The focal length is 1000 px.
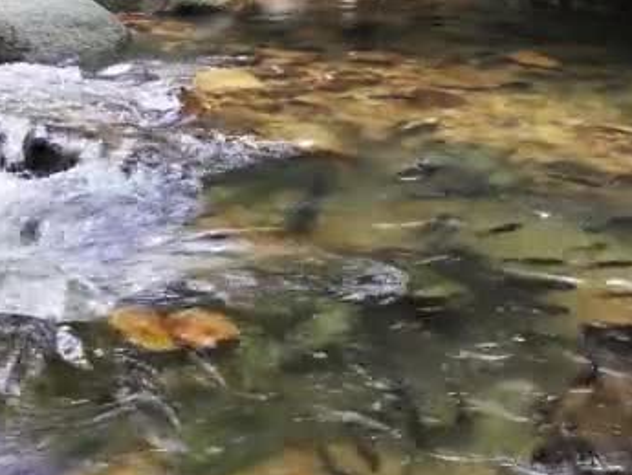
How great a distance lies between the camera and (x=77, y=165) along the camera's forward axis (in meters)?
5.26

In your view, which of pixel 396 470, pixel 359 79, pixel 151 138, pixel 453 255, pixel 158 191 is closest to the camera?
pixel 396 470

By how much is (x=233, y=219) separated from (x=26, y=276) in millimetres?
965

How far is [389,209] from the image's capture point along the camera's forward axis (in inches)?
177

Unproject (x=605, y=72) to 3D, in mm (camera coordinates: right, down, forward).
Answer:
(2294, -1307, 7925)

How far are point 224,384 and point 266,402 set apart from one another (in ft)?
0.54

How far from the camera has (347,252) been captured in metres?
3.99

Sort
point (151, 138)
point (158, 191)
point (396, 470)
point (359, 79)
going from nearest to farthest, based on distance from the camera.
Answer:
point (396, 470) → point (158, 191) → point (151, 138) → point (359, 79)

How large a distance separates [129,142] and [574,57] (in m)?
4.53

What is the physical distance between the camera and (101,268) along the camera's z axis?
12.6 feet

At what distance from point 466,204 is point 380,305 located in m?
1.23

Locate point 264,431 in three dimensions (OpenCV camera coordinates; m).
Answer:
(-0.14, 0.53, 2.73)

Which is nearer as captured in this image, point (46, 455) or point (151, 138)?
point (46, 455)

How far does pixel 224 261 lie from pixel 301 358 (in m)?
0.86

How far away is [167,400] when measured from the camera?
288cm

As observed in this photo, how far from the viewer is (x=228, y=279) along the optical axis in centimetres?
370

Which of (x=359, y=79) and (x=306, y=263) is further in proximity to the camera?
(x=359, y=79)

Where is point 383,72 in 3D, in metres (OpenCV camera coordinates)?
(0.52, -1.25, 7.64)

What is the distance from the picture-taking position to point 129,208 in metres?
4.60

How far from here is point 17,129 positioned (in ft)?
18.5

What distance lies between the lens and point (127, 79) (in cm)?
738

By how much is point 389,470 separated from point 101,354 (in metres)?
1.04

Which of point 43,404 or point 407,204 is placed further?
point 407,204
